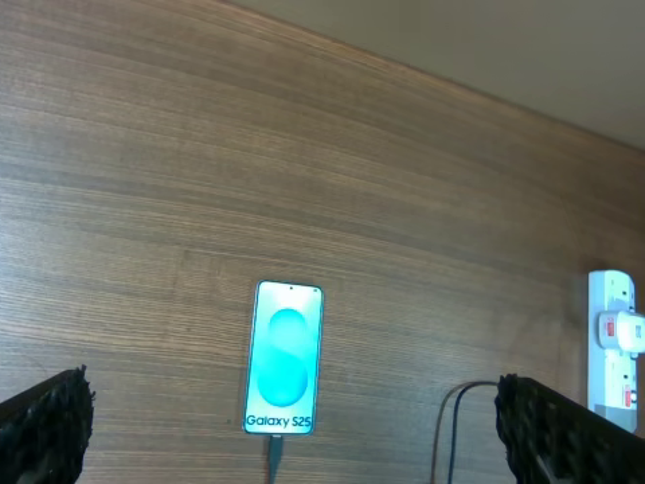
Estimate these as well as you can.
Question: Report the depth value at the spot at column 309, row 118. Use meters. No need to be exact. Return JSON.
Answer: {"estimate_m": 0.50}

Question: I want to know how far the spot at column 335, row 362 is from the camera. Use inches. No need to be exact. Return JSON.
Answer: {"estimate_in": 18}

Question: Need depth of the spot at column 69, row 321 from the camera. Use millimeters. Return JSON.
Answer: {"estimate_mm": 373}

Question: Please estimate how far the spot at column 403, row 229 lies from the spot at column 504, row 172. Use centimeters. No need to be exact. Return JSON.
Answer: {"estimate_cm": 18}

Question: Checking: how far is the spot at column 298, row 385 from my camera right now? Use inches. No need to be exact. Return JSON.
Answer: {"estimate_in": 17}

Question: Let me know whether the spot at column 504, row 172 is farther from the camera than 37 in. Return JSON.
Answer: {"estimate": false}

